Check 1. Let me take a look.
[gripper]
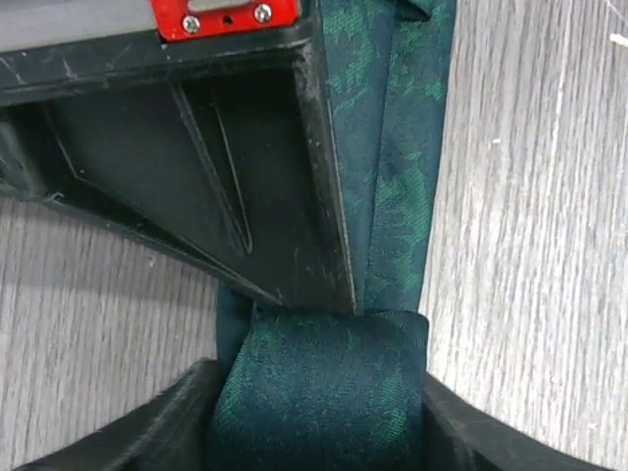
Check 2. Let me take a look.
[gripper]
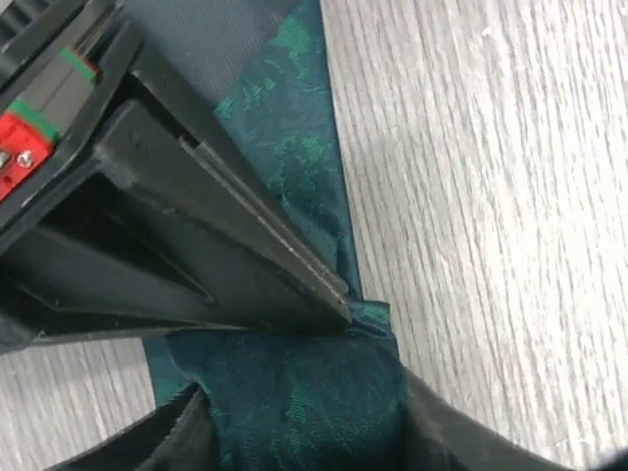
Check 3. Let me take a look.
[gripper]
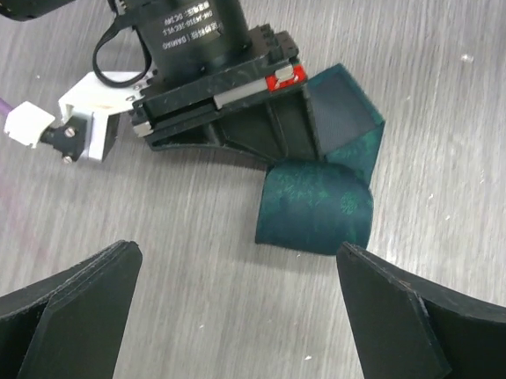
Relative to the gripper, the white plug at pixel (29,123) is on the left.
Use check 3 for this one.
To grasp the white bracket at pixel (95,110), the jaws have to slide left.
